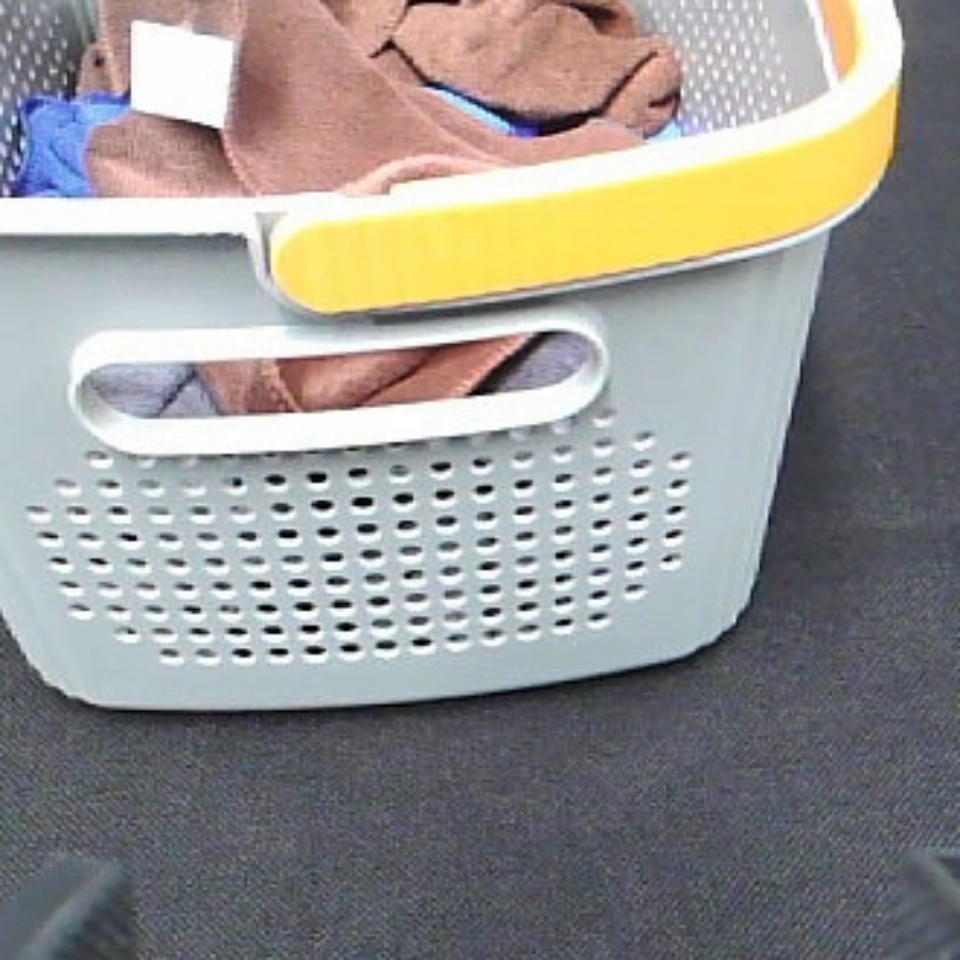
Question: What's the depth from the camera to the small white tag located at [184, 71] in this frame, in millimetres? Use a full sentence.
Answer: Seen from the camera, the small white tag located at [184, 71] lies at a depth of 448 mm.

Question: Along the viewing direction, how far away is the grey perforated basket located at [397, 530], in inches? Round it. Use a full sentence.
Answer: From the lens, the grey perforated basket located at [397, 530] is about 15 in away.

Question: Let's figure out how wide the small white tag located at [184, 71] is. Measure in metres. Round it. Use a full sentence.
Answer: Edge to edge, the small white tag located at [184, 71] spans 0.03 m.

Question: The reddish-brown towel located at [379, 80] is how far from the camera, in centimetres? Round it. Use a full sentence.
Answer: The reddish-brown towel located at [379, 80] lies at roughly 50 cm from the camera.

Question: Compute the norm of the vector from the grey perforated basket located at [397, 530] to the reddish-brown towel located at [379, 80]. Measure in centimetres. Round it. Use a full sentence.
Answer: The Euclidean distance from the grey perforated basket located at [397, 530] to the reddish-brown towel located at [379, 80] measures 21 cm.

